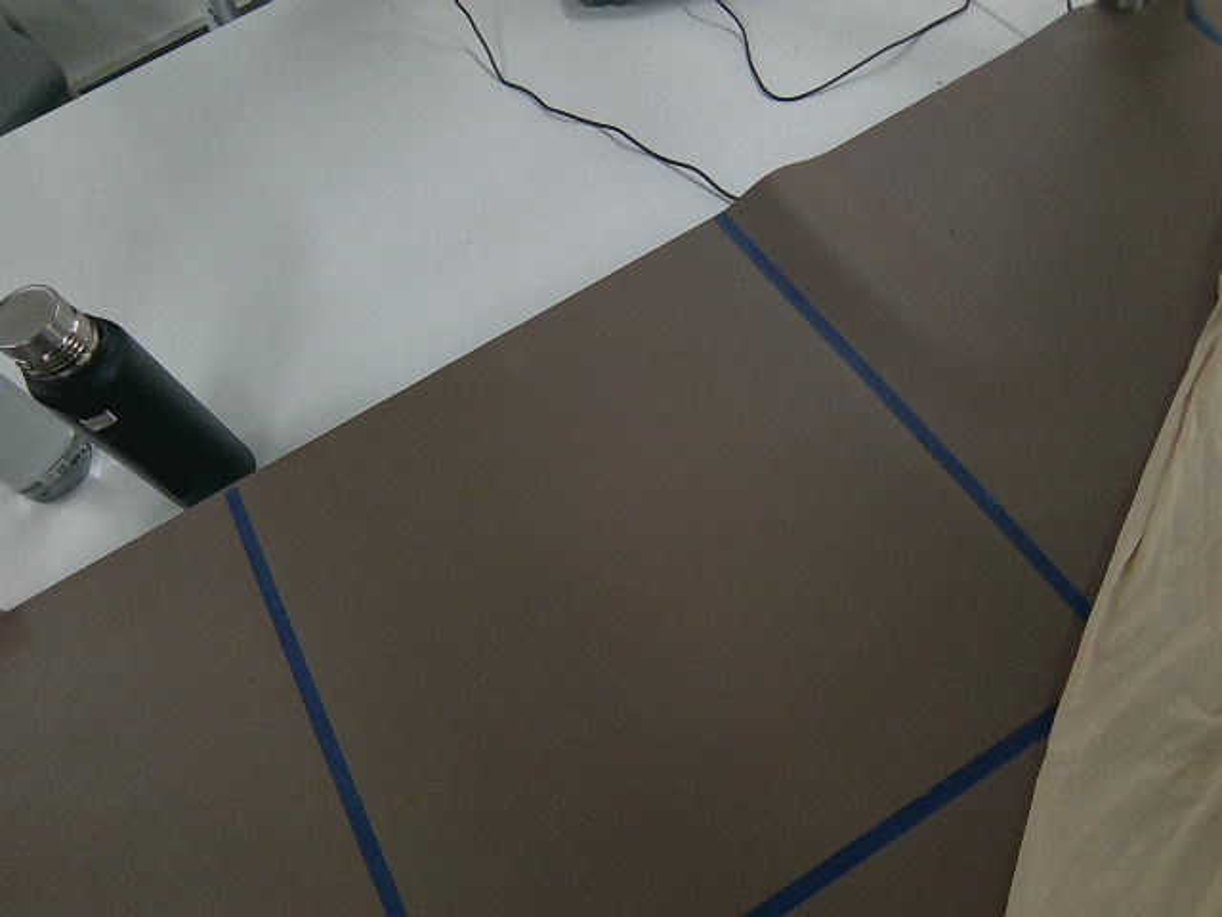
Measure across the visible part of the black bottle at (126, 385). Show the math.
Physical size ≈ 6.4 cm
Edges: (89, 436), (148, 356)
Size in pixels = √((148 - 89)² + (436 - 356)²) = 99 px
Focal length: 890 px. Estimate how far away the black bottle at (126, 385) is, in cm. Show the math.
Distance = focal length · physical size / size in pixels = 890 · 6.4 / 99 = 57.5 cm
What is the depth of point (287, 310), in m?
0.815
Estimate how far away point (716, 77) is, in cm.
88.0
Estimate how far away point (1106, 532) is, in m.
0.507
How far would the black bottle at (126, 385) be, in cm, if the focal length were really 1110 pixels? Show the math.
Distance = focal length · physical size / size in pixels = 1110 · 6.4 / 99 = 71.8 cm
